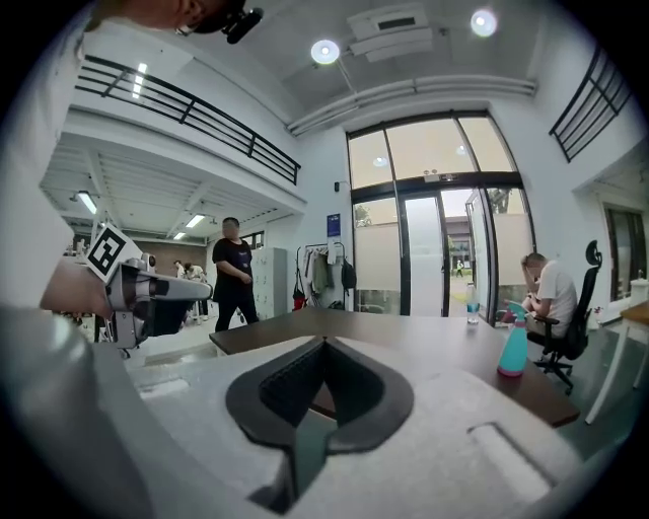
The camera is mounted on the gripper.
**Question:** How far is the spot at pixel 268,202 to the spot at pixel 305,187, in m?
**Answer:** 1.09

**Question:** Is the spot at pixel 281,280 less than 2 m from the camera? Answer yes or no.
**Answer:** No

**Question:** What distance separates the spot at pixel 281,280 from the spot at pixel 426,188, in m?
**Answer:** 3.39

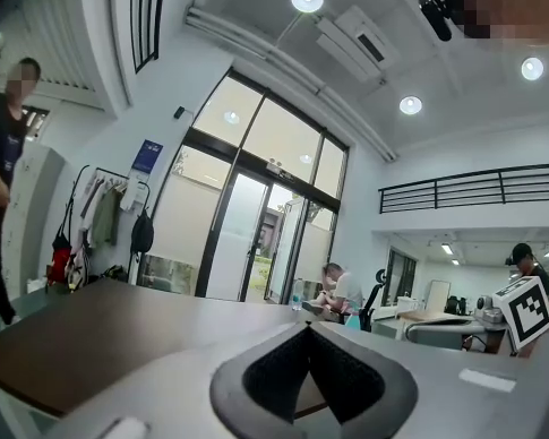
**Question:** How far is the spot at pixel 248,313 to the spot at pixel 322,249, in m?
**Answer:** 3.08

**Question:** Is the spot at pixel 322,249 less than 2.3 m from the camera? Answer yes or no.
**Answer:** No

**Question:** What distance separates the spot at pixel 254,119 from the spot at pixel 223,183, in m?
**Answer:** 1.41

